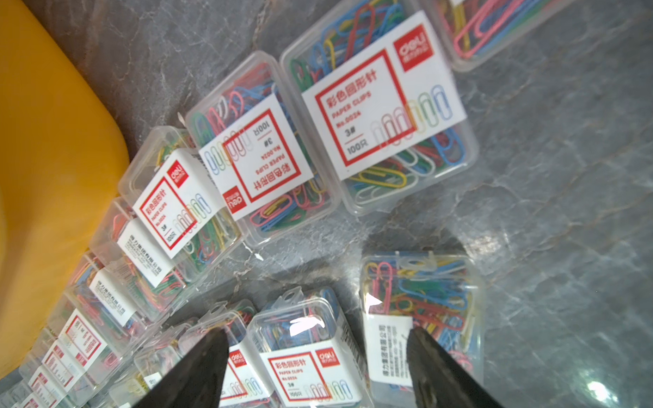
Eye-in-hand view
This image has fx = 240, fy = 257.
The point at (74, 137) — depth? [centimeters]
11.7cm
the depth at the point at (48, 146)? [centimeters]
10.6cm
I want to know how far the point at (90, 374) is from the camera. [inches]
7.5in
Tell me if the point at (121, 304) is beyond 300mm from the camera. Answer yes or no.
No
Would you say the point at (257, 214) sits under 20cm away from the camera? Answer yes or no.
Yes
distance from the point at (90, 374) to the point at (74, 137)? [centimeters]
19.3cm
